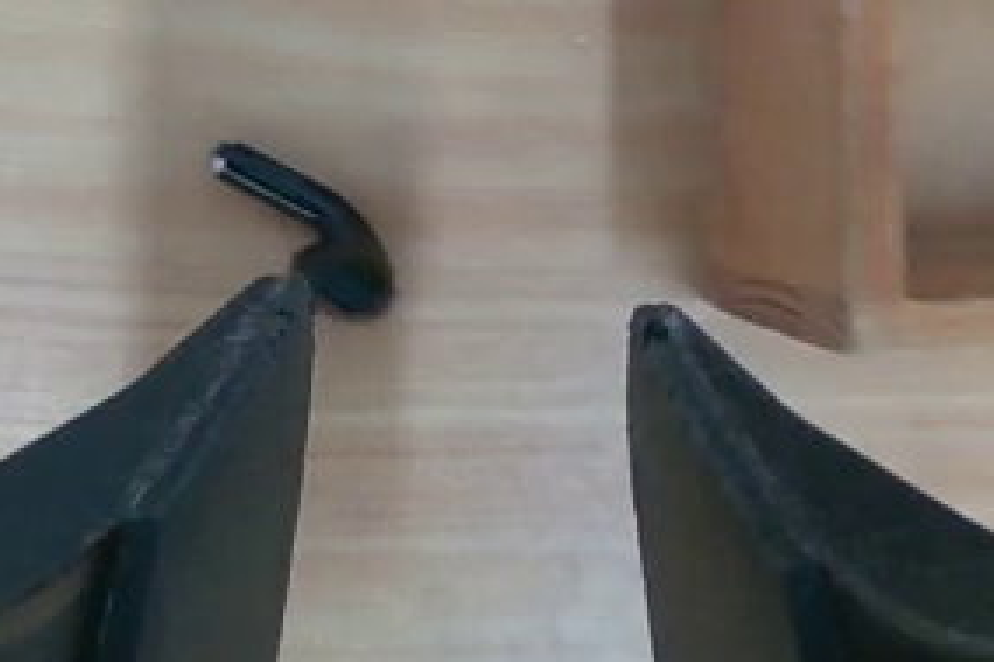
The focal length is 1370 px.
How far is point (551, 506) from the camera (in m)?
0.20
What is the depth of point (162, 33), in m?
0.19
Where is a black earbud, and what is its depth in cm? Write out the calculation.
Position in the image: (348, 271)
Edges: (251, 148), (385, 310)
Size in pixels = sqrt((385 - 251)^2 + (310 - 148)^2) = 210 px
True size: about 3.0 cm
Depth = focal length * true size / size in pixels = 1370 * 3.0 / 210 = 19.6 cm
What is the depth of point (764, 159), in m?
0.19
